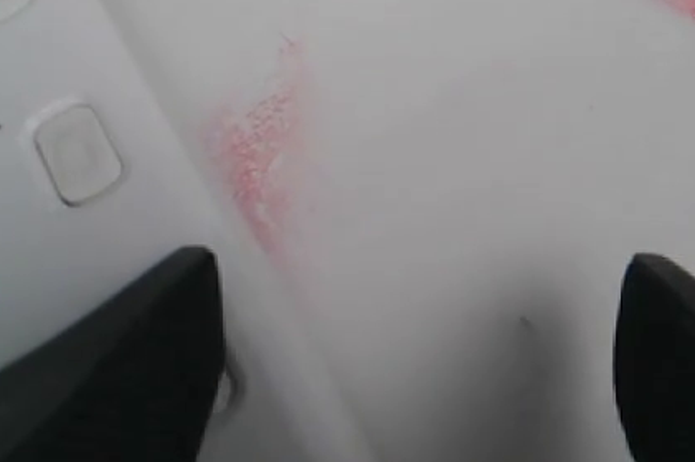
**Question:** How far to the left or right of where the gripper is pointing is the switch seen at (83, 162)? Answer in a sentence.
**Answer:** The horizontal offset in the image from the tool tip to the switch seen at (83, 162) is 5.5 cm left.

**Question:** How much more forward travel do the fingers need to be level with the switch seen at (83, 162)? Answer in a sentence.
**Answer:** Projected onto the approach axis, the distance from the fingertips to the switch seen at (83, 162) comes to 2.3 cm.

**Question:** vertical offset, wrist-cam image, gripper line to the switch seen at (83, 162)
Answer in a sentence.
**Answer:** In end-effector coordinates, the vertical delta from the gripper's pointing axis to the switch seen at (83, 162) is 2.2 cm up.

